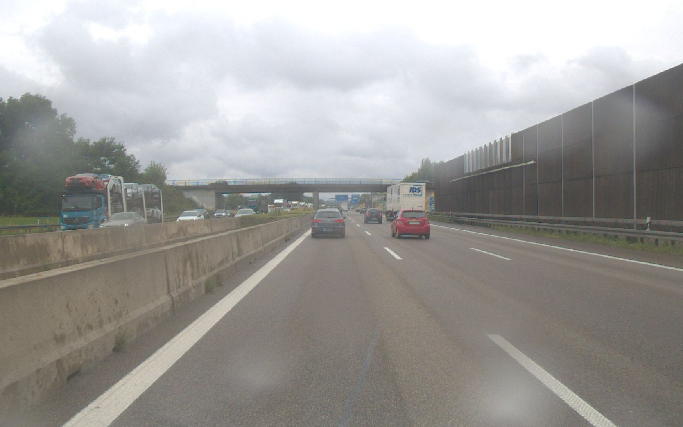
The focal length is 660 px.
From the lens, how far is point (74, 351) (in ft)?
19.2

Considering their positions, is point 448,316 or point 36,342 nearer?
point 36,342

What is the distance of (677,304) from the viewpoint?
35.6ft

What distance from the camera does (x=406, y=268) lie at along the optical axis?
16773 mm

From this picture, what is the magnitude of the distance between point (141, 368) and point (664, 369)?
497 cm

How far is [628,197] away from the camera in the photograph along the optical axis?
3205 centimetres

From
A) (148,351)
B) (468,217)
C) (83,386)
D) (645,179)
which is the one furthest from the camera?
(468,217)

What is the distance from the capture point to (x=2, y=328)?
4703 millimetres

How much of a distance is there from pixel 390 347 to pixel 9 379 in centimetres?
389

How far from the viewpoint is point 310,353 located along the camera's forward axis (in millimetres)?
7063

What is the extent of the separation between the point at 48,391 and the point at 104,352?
1257mm

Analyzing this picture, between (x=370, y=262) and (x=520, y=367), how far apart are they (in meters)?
12.2

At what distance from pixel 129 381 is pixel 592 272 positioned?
42.8ft

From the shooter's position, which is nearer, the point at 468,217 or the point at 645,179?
the point at 645,179

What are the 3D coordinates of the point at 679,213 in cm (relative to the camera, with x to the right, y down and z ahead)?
(1400, 2, 2725)

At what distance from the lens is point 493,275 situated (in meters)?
15.3

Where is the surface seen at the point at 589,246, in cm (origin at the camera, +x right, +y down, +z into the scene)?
(1021, 130, 2708)

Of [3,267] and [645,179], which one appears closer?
[3,267]

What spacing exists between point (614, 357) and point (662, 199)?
24549mm

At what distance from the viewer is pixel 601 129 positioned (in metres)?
35.1

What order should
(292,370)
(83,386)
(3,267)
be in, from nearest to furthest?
1. (83,386)
2. (292,370)
3. (3,267)

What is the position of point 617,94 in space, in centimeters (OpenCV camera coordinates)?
(1387, -570, 3298)

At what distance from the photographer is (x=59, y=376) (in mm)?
5441
